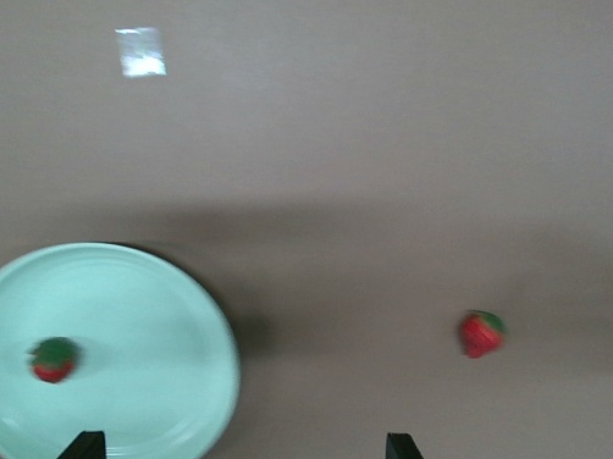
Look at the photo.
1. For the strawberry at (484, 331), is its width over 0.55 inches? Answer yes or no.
yes
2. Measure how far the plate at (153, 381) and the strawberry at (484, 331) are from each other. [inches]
Estimated: 10.3 inches.
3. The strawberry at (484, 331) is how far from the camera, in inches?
14.5 inches.
